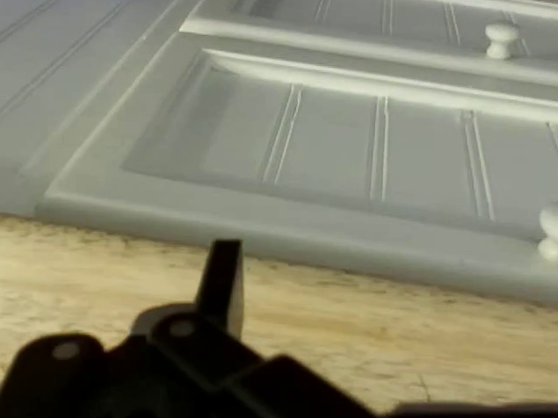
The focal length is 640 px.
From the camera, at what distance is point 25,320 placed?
268mm

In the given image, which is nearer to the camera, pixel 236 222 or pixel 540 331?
pixel 540 331

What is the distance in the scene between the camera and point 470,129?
0.393 metres

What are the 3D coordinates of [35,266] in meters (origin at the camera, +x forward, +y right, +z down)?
(0.253, -0.094, 0.022)

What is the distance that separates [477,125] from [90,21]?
311mm

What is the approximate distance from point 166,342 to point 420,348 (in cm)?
15.5

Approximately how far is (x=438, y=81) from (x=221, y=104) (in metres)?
0.146

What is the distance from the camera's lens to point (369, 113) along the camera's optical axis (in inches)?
15.63

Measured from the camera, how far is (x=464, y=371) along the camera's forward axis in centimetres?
24.8

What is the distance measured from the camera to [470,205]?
32.7cm

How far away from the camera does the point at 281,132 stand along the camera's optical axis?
36.7 cm

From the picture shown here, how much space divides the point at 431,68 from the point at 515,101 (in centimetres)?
6.3

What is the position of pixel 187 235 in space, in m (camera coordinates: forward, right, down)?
(0.286, -0.040, 0.012)

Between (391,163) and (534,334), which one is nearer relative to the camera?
(534,334)

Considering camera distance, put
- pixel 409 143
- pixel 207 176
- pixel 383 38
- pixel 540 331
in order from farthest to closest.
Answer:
pixel 383 38, pixel 409 143, pixel 207 176, pixel 540 331

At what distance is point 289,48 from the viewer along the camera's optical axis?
444 millimetres

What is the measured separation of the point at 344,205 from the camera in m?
0.316

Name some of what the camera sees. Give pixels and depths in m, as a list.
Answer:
- white top drawer [429,159]: 0.359 m
